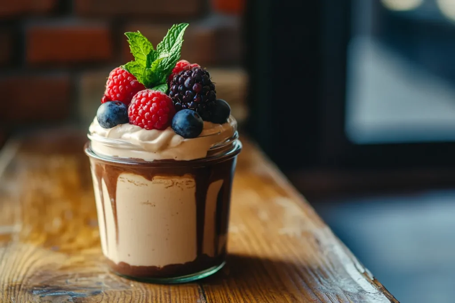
- Find the distance between point (136, 182) and the camera.
- The estimated depth of point (136, 182) from the camera is 39.8 centimeters.
- please estimate depth for the red raspberry located at (151, 110)
- The distance between the lens and the red raspberry located at (151, 110) is 38.7 centimeters.
- Tell me the distance between the camera and the glass jar located at (164, 211).
- The glass jar located at (164, 211) appears at a camera distance of 40.0 centimeters.
- How far is point (188, 125) to the mint sprig located at (153, 58)?
- The distance from point (188, 125) to the mint sprig located at (153, 58) is 4.8 centimeters.
